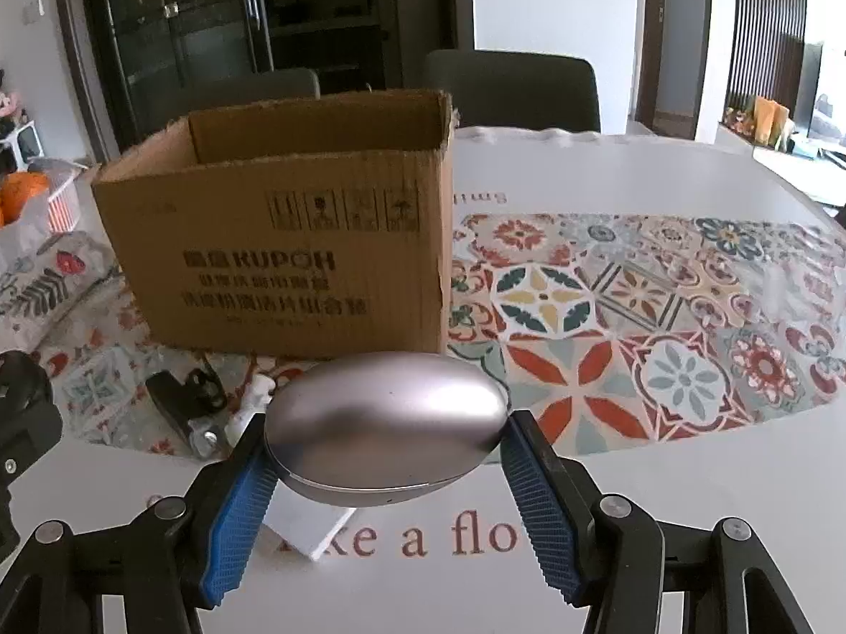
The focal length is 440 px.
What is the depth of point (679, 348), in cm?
28.9
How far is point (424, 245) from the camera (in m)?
0.231
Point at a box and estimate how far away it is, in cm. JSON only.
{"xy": [284, 250], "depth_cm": 24.6}
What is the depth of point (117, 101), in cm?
145.1
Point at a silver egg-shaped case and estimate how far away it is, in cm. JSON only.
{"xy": [388, 423], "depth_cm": 9.0}
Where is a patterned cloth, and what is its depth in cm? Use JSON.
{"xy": [671, 329], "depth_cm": 30.4}
